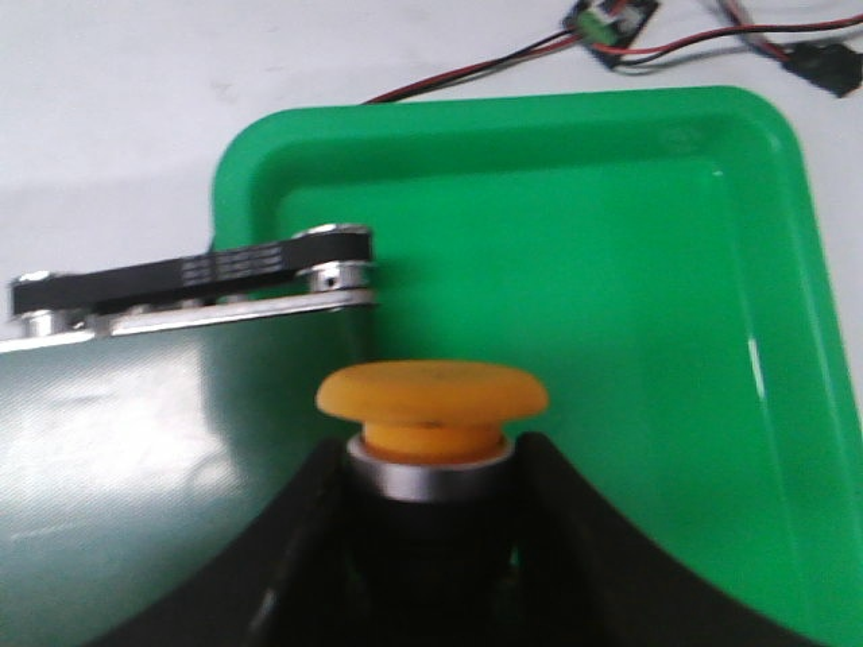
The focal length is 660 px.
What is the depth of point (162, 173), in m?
0.275
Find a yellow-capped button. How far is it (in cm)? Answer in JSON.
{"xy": [426, 411], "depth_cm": 9.6}
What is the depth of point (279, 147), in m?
0.256
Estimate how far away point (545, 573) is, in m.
0.073
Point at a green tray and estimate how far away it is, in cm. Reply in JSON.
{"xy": [615, 243], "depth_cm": 31.1}
